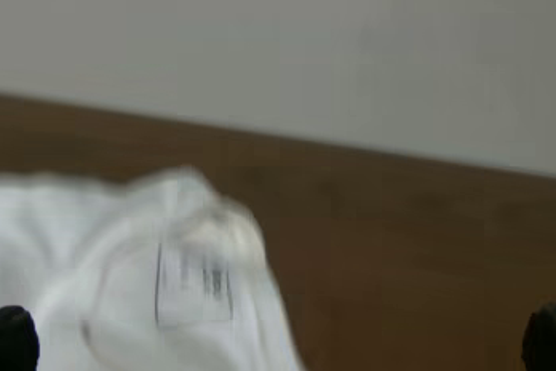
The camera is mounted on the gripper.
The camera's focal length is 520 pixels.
Q: From fingertips to the white garment at [114, 258], what's the distance in metres? Round it.
A: 0.22 m
